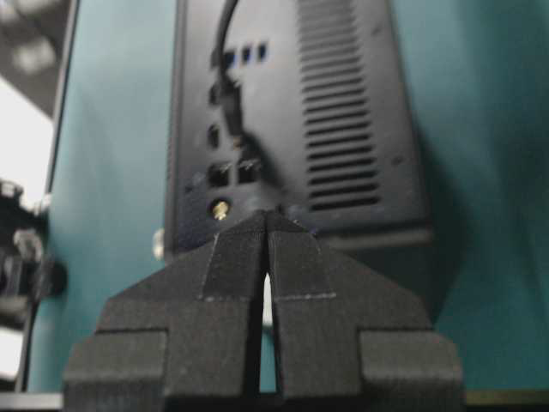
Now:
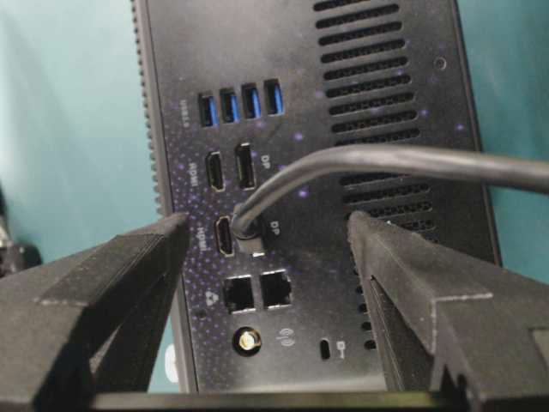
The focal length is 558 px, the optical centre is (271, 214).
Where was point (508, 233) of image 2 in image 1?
[475, 250]
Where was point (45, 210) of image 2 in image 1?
[74, 217]
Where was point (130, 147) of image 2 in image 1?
[158, 164]
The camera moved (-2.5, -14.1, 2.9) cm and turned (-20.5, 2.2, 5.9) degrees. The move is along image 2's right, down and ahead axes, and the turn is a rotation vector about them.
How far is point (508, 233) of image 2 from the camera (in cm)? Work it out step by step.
Same point in image 1: (475, 250)
Lens distortion: small
Corrected for the turn = (475, 250) rotated by (20.5, -2.2, -5.9) degrees = (452, 25)
Disparity in y = 25 − 233 = -208 px
Pixels from centre = 25 − 214 = -189 px
Depth = (focal length × move down − pixels from centre × move ahead) / disparity = (558 × (-14.1) − (-189) × 2.9) / (-208) = (-7867.8 − (-548.1)) / (-208) = -7319.7 / (-208) = 35.2 cm
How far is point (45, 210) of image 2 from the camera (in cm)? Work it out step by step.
Same point in image 1: (74, 217)
Lens distortion: small
Corrected for the turn = (74, 217) rotated by (20.5, -2.2, -5.9) degrees = (28, 31)
Disparity in y = 31 − 210 = -179 px
Pixels from centre = 31 − 214 = -183 px
Depth = (focal length × move down − pixels from centre × move ahead) / disparity = (558 × (-14.1) − (-183) × 2.9) / (-179) = (-7867.8 − (-530.7)) / (-179) = -7337.1 / (-179) = 41.0 cm
